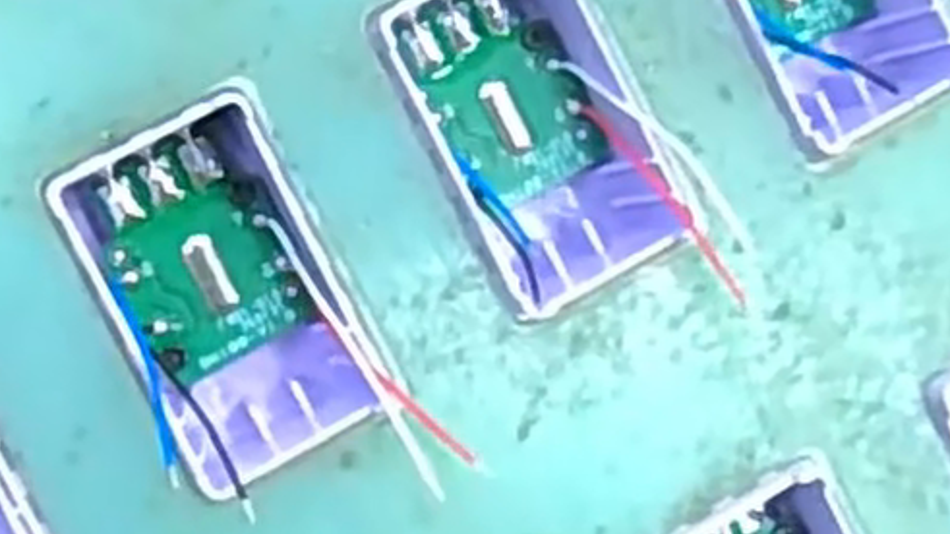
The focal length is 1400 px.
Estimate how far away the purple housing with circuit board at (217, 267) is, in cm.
12.7
